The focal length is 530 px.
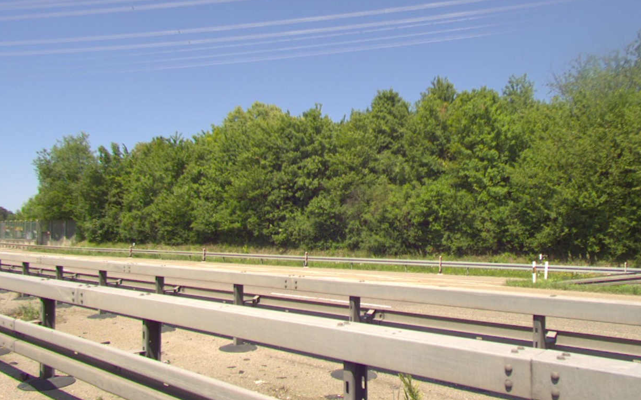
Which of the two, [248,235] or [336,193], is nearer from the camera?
[336,193]

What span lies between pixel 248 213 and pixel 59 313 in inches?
1379

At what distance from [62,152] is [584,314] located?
69.4m

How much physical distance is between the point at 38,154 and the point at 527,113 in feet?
192

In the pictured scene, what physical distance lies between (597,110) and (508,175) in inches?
243

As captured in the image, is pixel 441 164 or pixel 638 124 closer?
pixel 638 124

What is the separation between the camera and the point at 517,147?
3623 centimetres

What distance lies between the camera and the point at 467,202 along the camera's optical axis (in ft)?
113

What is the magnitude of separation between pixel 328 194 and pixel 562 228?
62.5ft

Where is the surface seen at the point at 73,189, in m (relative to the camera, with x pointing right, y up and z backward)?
(-26.84, 1.06, -58.31)

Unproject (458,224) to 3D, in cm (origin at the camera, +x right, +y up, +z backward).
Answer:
(954, -162, -3599)

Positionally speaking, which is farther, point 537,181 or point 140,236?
point 140,236

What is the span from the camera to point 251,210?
47466 millimetres

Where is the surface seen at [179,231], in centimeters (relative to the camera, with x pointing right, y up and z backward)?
(-1379, -299, -5189)

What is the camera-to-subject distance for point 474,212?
3401 cm

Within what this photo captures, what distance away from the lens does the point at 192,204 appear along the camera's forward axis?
51.5 m

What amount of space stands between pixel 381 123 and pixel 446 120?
6816mm

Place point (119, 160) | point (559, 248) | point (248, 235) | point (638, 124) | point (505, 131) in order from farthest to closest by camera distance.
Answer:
point (119, 160), point (248, 235), point (505, 131), point (559, 248), point (638, 124)

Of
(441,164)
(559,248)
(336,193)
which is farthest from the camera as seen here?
(336,193)

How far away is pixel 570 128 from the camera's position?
3199 centimetres

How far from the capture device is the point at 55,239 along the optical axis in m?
67.3

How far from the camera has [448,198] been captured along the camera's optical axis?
35747mm

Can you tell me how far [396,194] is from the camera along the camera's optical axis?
127 feet
